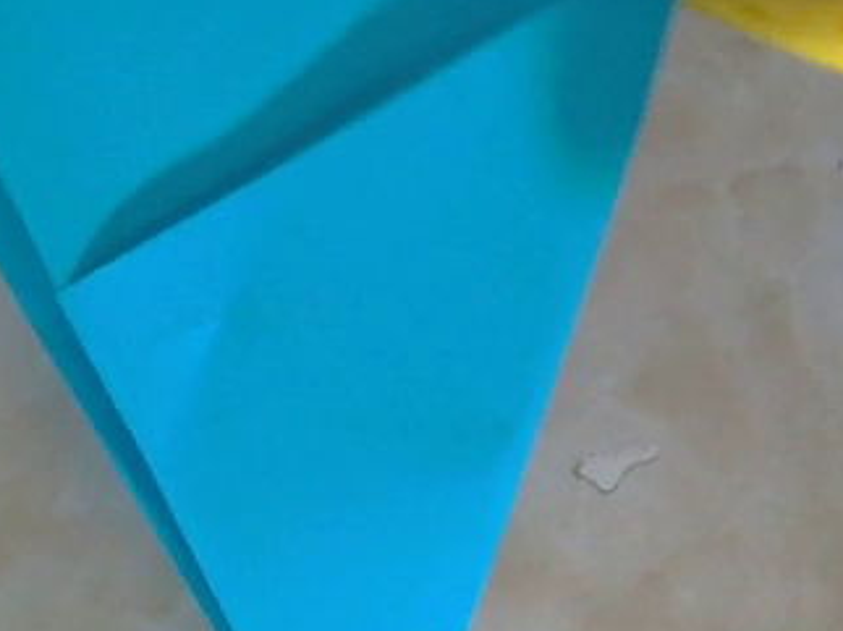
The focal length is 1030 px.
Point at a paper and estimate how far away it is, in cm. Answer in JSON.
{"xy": [278, 95], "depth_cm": 11.1}
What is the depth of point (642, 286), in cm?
19.4
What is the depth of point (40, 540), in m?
0.156
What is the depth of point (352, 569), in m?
0.122
